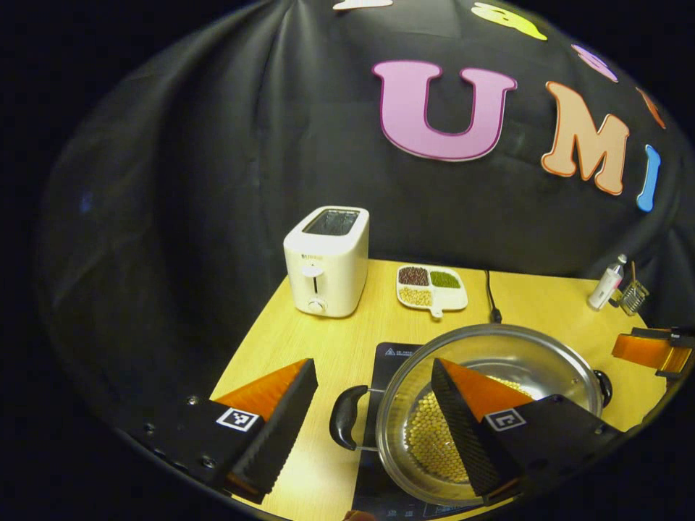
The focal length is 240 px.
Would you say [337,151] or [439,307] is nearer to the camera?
[439,307]

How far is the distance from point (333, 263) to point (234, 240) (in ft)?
1.08

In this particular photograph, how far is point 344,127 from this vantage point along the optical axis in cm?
44.5

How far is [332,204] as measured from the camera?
554 mm

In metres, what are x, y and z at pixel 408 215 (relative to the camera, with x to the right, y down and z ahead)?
(0.142, -0.122, 0.522)

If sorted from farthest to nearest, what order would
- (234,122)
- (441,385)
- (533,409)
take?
1. (234,122)
2. (441,385)
3. (533,409)

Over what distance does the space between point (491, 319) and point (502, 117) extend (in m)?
0.50

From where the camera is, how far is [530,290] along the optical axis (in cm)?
45.1

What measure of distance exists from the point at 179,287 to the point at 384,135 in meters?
0.57

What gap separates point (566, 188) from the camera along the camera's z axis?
1.127 feet

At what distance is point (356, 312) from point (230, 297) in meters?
0.35

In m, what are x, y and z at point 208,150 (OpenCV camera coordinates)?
(-0.301, -0.259, 0.369)

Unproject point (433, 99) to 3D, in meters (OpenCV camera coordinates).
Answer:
(0.166, -0.393, 0.353)

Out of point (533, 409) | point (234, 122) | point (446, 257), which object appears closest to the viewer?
point (533, 409)

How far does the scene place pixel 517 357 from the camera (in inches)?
7.95

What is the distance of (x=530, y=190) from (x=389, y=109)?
38.4cm

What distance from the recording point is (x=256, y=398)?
0.294 ft

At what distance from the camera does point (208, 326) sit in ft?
1.57

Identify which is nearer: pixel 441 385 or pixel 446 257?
pixel 441 385

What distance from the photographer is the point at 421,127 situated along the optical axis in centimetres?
39.8

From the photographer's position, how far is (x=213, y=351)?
0.49 metres

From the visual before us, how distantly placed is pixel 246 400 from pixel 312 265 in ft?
0.91

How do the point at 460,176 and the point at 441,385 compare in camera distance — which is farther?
the point at 460,176
